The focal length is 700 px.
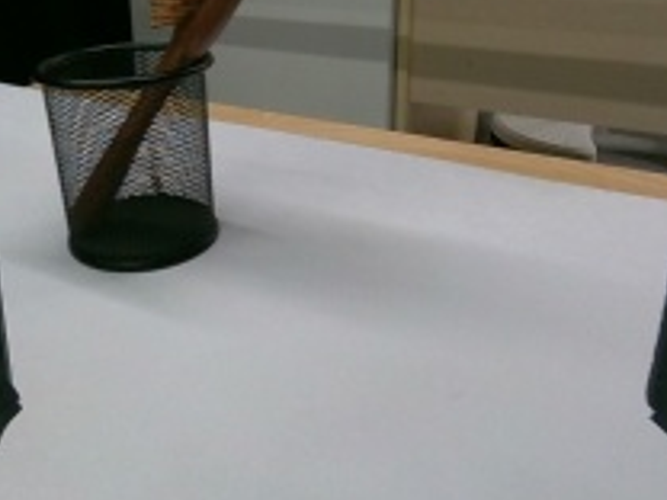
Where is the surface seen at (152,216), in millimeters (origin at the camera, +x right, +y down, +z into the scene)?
(-91, -17, 339)

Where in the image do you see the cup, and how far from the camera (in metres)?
[133,161], 0.324 metres

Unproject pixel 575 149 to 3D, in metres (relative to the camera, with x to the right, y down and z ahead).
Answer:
(0.648, -0.275, 1.948)

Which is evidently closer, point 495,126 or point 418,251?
point 418,251

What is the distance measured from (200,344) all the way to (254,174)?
18.8 centimetres

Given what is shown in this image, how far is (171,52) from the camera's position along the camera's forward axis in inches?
12.69

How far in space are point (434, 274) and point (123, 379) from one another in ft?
0.516

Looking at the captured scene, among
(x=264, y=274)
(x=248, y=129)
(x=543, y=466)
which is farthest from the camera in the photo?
(x=248, y=129)

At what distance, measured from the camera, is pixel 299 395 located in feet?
0.874

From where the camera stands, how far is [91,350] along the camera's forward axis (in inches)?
11.33

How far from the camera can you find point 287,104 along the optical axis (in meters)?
1.693

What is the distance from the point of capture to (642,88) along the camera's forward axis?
1375mm

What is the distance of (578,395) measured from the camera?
0.884 feet

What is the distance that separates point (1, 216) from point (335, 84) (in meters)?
1.285

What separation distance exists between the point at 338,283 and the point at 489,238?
93mm

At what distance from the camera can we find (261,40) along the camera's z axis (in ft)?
5.420

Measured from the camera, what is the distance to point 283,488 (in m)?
0.226

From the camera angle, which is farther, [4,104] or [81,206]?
[4,104]
